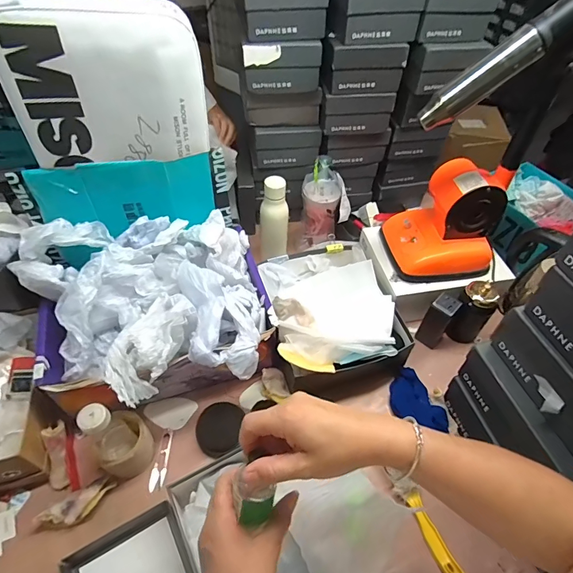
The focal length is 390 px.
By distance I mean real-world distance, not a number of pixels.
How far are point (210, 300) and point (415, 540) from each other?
0.513 metres

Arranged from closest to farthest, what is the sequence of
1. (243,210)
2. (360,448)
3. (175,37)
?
(360,448)
(175,37)
(243,210)

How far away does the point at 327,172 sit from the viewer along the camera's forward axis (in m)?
0.906

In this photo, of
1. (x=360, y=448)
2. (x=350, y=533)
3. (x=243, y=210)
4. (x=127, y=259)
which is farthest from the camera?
(x=243, y=210)

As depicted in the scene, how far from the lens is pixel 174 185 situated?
0.738 meters

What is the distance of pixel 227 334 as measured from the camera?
2.344ft

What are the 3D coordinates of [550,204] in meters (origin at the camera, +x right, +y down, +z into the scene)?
(0.733, -0.227, 1.052)

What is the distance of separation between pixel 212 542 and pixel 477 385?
512 mm

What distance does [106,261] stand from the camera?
0.713 meters

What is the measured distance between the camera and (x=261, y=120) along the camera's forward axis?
120.4cm

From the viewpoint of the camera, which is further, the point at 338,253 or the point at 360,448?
the point at 338,253

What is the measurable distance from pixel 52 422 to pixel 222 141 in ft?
2.336

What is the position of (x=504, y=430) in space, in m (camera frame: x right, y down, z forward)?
(0.351, 0.233, 0.604)

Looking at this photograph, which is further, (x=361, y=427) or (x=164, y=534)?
(x=164, y=534)

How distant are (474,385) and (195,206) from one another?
620 millimetres

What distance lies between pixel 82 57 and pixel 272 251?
52.6cm

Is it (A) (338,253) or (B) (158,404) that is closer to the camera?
(B) (158,404)

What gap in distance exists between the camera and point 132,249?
0.753 m

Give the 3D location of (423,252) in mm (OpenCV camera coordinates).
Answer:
(294, -73, 823)

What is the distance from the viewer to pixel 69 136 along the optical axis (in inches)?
25.59

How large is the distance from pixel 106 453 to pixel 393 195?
1.056 m

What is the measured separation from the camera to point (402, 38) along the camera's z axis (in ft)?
2.558

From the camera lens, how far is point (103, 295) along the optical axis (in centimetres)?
71.9
